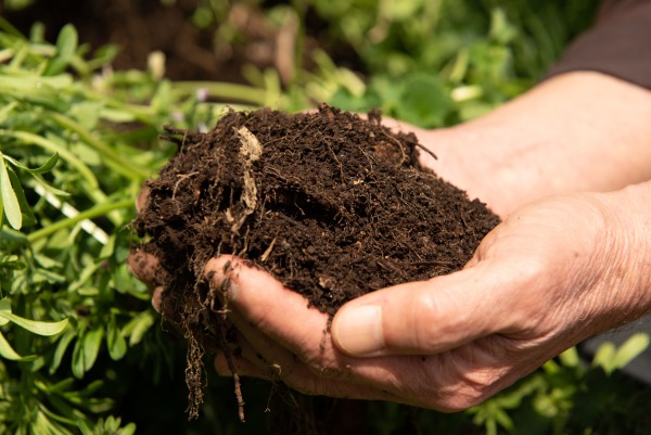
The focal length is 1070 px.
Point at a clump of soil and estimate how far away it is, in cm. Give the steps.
Pixel: (301, 213)
Edges: (138, 229), (480, 203)
Apparent size = sqrt((480 - 138)**2 + (229 - 203)**2) = 343 px
Actual size ~ 12.7 cm
Depth = focal length * actual size / apparent size = 1070 * 12.7 / 343 = 39.6 cm
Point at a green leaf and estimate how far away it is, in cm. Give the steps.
Pixel: (22, 200)
Edges: (10, 168), (30, 226)
Apparent size = sqrt((30 - 10)**2 + (226 - 168)**2) = 61 px
Actual size ~ 2.4 cm
Depth = focal length * actual size / apparent size = 1070 * 2.4 / 61 = 42.1 cm
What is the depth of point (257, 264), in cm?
38.3
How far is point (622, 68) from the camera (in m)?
0.545
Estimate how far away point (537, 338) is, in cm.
38.8
